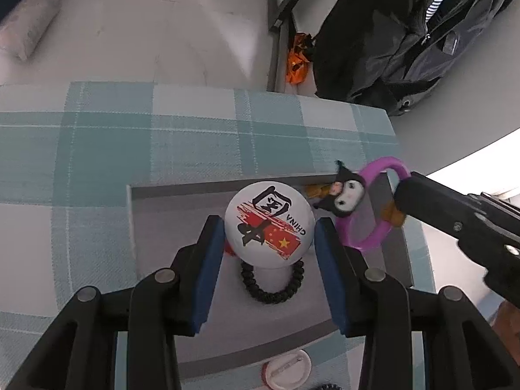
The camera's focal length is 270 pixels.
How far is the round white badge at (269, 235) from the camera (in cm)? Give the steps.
Actual span ~ 4.1 cm
Opposite edges: (269, 181), (269, 268)
Span in the image = 268 - 181 = 87 px
Distance from the camera = focal length * actual span / span in the image = 270 * 4.1 / 87 = 12.7 cm
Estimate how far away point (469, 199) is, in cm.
11.9
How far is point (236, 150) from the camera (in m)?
0.217
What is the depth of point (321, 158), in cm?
25.4
